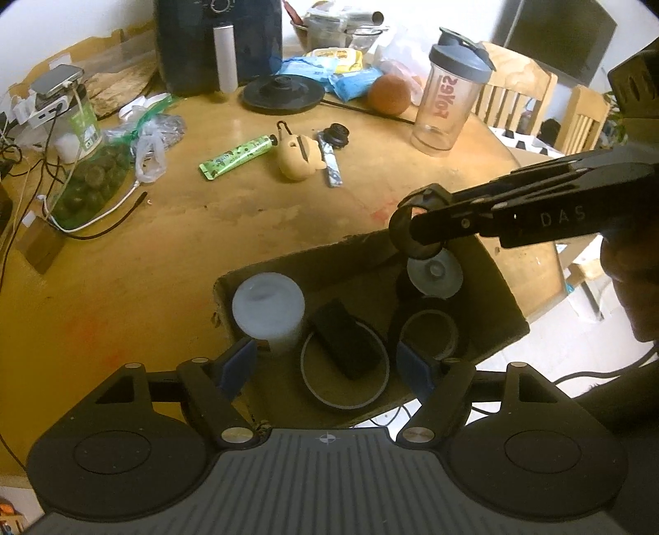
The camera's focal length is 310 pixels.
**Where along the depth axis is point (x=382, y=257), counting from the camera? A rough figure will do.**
Somewhere near 12 inches.

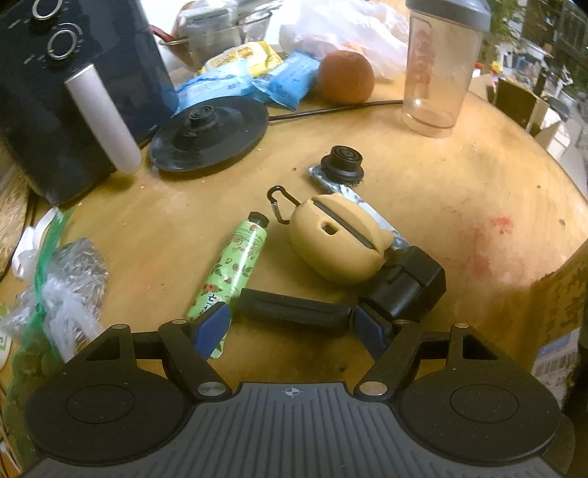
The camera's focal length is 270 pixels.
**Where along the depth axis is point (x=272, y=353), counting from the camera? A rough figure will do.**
Somewhere near 7 inches.

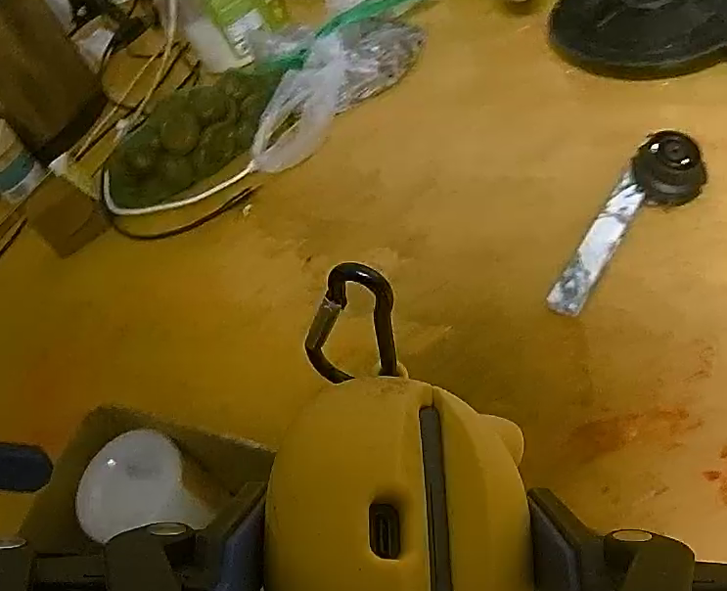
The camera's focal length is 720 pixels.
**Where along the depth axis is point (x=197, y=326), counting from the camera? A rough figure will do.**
Somewhere near 18 inches.

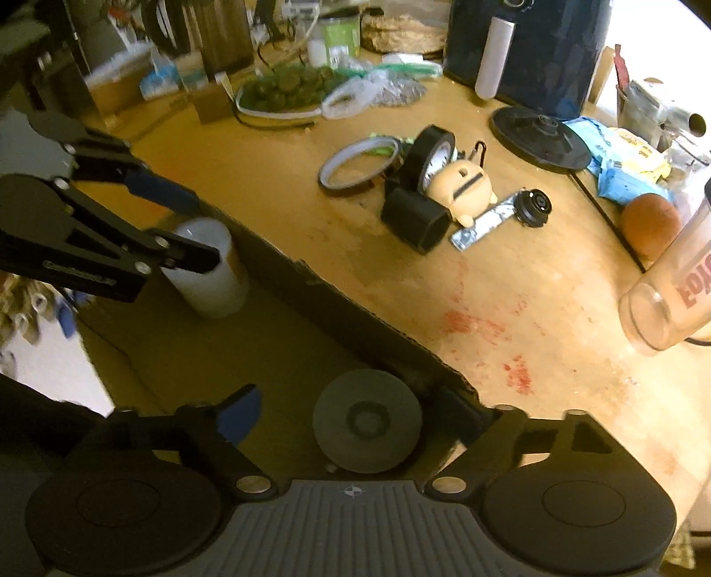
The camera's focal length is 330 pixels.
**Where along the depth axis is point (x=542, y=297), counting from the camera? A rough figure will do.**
Somewhere near 10 inches.

